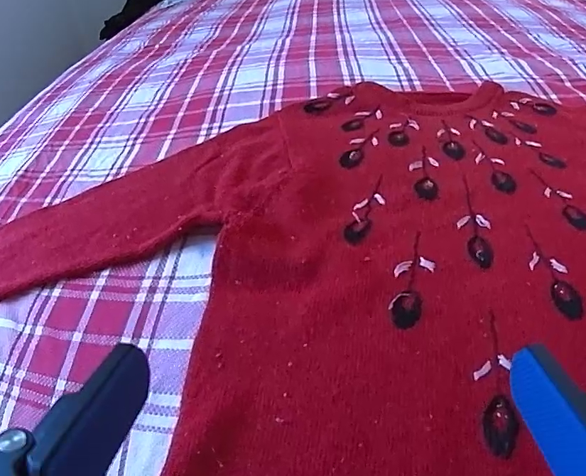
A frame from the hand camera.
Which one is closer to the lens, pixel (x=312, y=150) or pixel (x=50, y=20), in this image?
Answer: pixel (x=312, y=150)
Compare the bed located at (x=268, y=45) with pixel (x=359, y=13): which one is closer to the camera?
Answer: bed located at (x=268, y=45)
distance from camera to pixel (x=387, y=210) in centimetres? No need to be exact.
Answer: 30
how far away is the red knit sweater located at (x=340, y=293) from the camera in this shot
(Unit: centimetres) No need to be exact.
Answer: 25
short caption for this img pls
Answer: Red sweater laid out on plaid bedding
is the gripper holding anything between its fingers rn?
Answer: No, the fingers are apart with nothing gripped between them.
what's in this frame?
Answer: A red knit sweater with dark ornament-like designs lies spread out on a plaid cloth, with the gripper's two fingers visible at the bottom.
